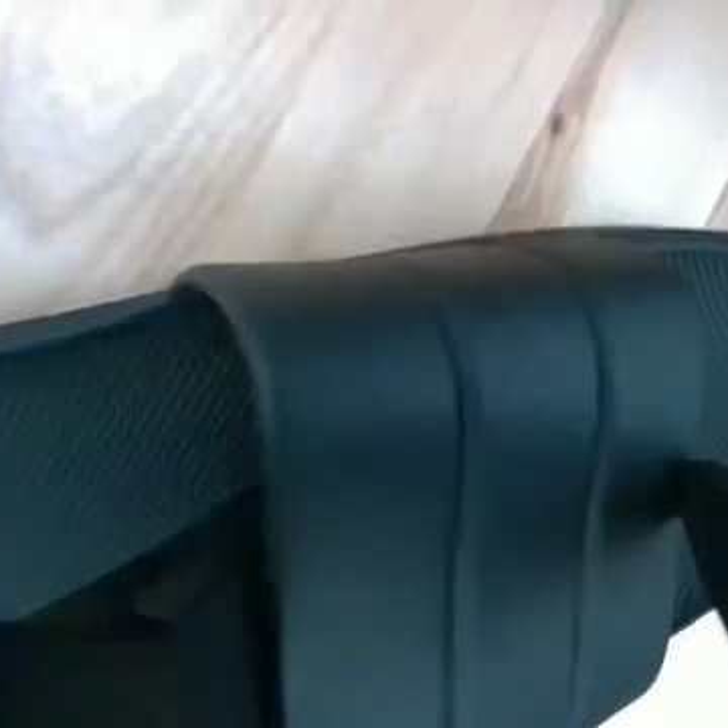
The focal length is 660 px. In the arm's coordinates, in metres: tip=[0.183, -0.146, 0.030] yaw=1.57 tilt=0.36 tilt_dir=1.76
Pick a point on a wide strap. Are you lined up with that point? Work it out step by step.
Wide strap: at (458, 445)
Where the gripper would land: (503, 485)
Error right in the image ≈ -0.013 m
Error up in the image ≈ 0.014 m
Image right, in the arm's axes = (cos(yaw), sin(yaw)) = (cos(1.57), sin(1.57)) = (0.001, 1.000)
Image up, in the arm's axes = (-sin(yaw), cos(yaw)) = (-1.000, 0.001)
Move = error right × image right + error up × image up = -0.013 × (0.001, 1.000) + 0.014 × (-1.000, 0.001) = (-0.014, -0.013) m
Target = tip + move = (0.183, -0.146) + (-0.014, -0.013) = (0.169, -0.159) m
Distance to move = √((-0.014)² + (-0.013)²) = 0.019 m
Lined up (within 0.02 m)? 0.019 < 0.02, so yes
